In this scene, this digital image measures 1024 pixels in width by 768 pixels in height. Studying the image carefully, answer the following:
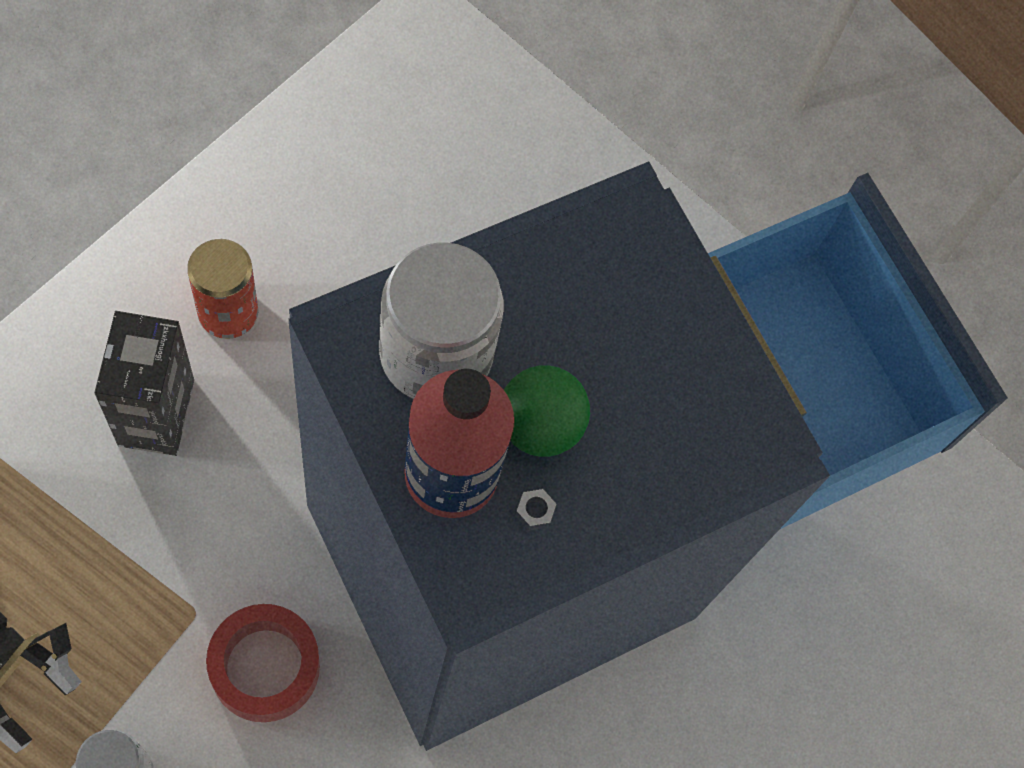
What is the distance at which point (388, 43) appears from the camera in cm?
189.2

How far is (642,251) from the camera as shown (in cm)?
125.7

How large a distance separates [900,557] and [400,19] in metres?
0.852

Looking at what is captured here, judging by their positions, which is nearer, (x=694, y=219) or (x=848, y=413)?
(x=848, y=413)

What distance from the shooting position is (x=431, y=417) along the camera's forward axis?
104.2 cm

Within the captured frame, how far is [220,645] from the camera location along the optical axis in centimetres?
157.9

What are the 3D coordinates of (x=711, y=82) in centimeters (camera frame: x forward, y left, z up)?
(290.5, -36.3, 54.8)

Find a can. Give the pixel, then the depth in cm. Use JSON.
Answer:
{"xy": [223, 288], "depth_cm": 163.2}

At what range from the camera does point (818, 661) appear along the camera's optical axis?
1678mm

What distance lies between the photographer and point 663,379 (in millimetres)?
1220

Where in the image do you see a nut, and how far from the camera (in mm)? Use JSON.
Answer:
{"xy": [540, 499], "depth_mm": 1168}

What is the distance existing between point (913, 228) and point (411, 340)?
192.3cm

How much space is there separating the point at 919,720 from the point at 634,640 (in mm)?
326

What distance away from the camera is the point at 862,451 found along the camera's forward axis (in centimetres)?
156.9

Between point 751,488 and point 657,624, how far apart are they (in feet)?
1.309

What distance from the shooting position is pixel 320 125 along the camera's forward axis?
184.5cm

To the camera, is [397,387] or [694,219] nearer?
[397,387]

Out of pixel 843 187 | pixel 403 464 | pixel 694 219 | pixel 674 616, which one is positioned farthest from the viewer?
pixel 843 187

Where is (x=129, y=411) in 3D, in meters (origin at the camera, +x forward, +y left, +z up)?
(1.573, 0.377, -0.027)
